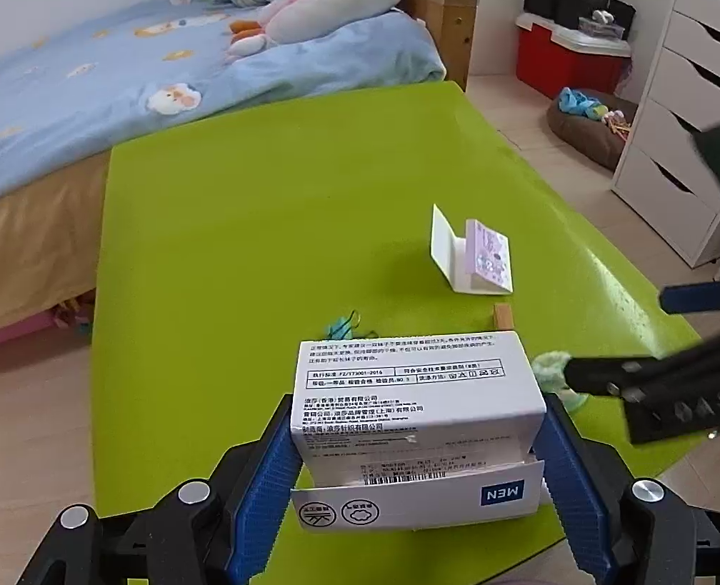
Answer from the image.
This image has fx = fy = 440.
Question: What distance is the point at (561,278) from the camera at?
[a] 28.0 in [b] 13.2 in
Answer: b

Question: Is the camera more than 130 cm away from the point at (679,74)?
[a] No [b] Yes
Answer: a

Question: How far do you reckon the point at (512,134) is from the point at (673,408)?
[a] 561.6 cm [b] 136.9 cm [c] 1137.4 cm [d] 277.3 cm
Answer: b

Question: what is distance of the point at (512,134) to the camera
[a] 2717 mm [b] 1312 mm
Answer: b

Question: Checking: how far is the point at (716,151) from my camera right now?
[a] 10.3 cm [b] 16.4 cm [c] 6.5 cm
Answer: a

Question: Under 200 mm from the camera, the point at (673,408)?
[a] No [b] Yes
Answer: b

